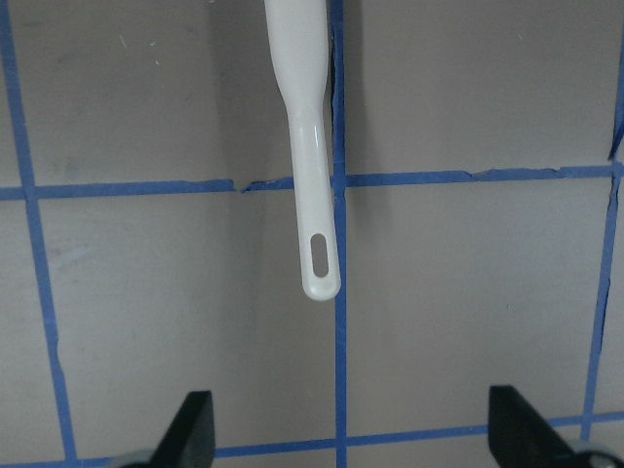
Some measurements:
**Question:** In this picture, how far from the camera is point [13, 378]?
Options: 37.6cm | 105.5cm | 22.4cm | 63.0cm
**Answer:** 37.6cm

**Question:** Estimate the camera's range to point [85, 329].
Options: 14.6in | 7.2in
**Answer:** 14.6in

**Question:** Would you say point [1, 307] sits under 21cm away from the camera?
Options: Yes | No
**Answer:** No

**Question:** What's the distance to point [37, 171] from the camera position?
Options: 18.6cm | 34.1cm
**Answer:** 34.1cm

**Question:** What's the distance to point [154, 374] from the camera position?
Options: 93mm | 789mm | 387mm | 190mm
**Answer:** 387mm

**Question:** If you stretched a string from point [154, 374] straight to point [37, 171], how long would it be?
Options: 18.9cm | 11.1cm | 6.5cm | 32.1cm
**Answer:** 18.9cm

